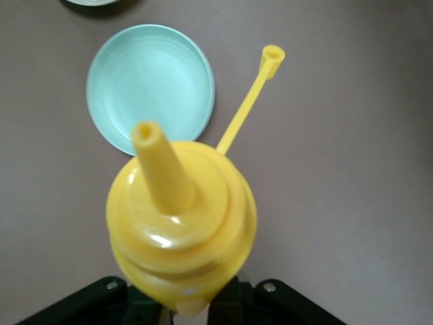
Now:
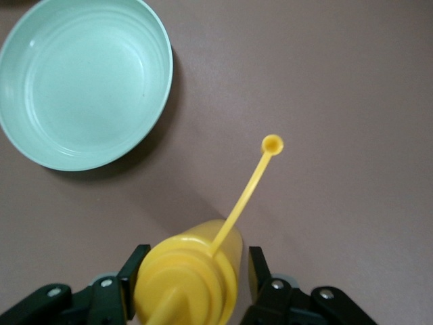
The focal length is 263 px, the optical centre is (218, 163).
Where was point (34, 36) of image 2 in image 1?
[113, 51]
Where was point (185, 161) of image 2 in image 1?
hidden
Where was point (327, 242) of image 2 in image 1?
[284, 217]
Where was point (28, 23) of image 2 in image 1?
[108, 42]
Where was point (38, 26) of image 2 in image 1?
[114, 45]
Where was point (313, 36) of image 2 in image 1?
[304, 88]
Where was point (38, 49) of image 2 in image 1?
[113, 61]
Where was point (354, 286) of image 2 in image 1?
[293, 243]
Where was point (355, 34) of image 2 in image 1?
[331, 93]
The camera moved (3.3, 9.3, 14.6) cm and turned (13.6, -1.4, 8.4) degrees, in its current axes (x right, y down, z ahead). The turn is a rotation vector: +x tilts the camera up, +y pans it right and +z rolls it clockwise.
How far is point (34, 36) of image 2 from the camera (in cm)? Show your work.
In image 1: (113, 51)
Lens distortion: small
With the camera's turn undone = (113, 51) rotated by (-13.6, 1.4, -8.4) degrees = (117, 134)
Parallax in y = 134 - 36 = 98 px
Pixels from centre = 134 - 163 = -29 px
Depth = (focal length × move down - pixels from centre × move ahead) / parallax = (263 × 9.3 - (-29) × 14.6) / 98 = (2445.9 - (-423.4)) / 98 = 2869.3 / 98 = 29.3 cm
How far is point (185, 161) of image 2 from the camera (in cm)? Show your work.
In image 1: hidden, so can't triangulate
Depth by eye ≈ 26.6 cm
